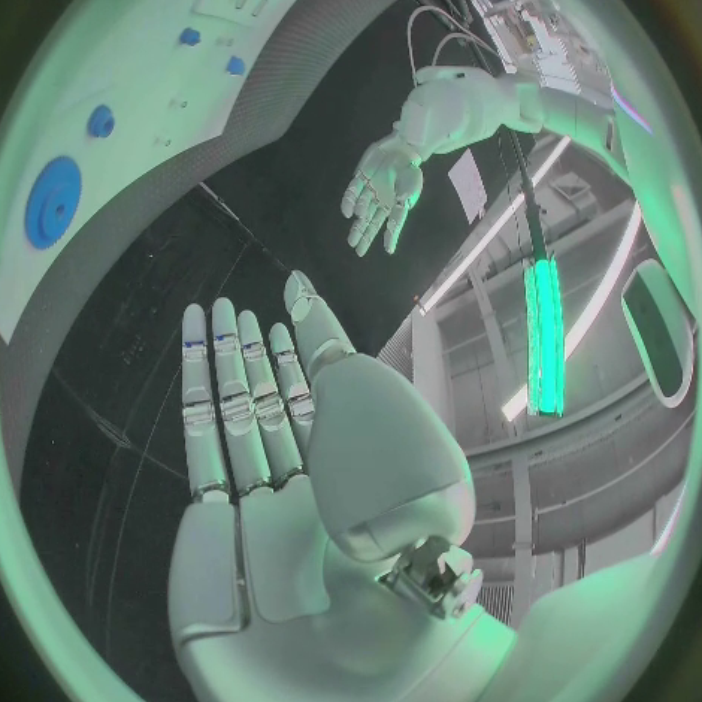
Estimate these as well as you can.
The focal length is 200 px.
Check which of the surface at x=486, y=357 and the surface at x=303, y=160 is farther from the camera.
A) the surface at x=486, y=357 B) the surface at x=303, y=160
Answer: A)
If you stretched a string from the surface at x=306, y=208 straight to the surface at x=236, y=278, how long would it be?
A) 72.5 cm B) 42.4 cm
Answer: B)
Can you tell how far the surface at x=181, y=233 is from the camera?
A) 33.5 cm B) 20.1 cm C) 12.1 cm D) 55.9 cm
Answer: D)
